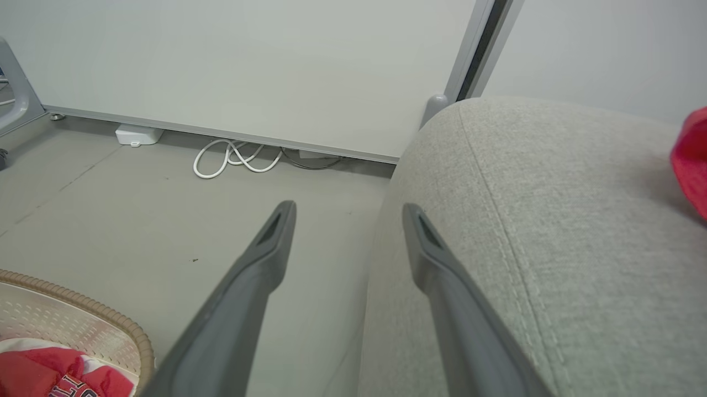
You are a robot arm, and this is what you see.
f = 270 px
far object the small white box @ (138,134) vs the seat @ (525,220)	the small white box
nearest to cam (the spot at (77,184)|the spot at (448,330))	the spot at (448,330)
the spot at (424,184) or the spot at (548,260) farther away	the spot at (424,184)
